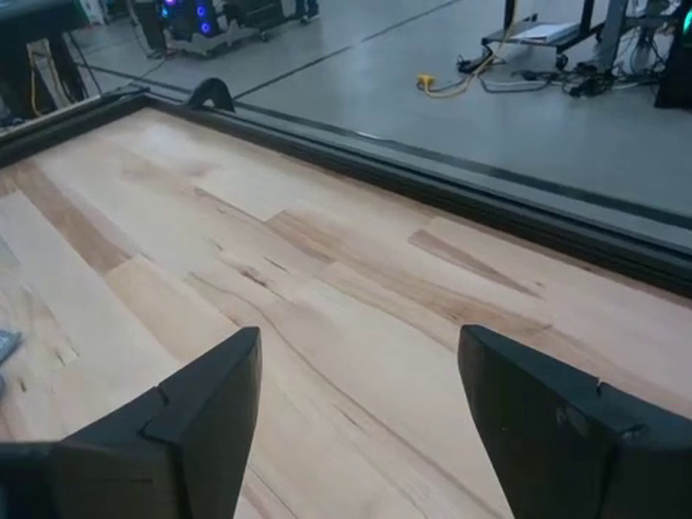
Does the spot at pixel (x=686, y=152) lie farther from the camera than the spot at pixel (x=336, y=276)? Reply YES or NO.
Answer: YES.
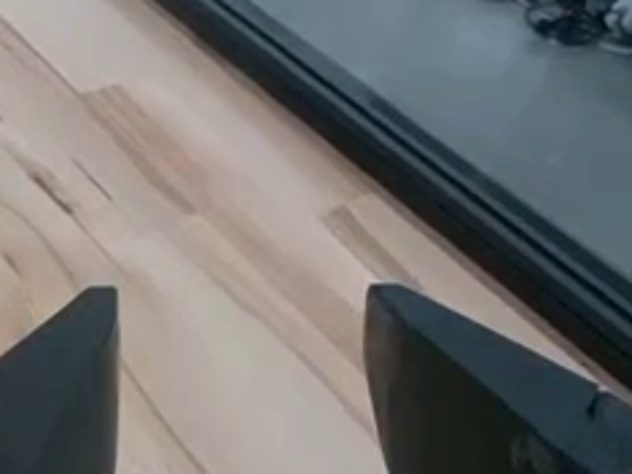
Does the spot at pixel (x=509, y=370) lie farther from the camera than the spot at pixel (x=434, y=12)? Reply YES or NO.
Answer: NO.
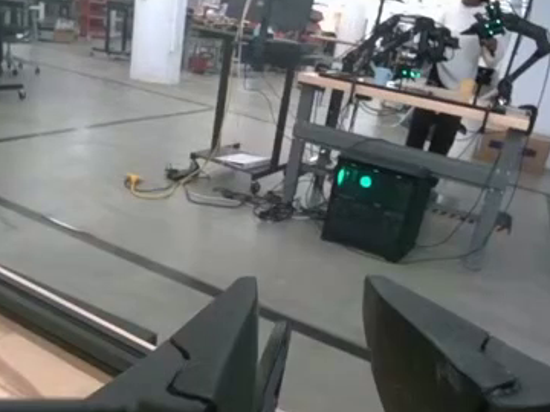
Does the spot at pixel (x=333, y=283) lie farther from the camera than the spot at pixel (x=469, y=57)? Reply YES or NO.
Answer: NO.
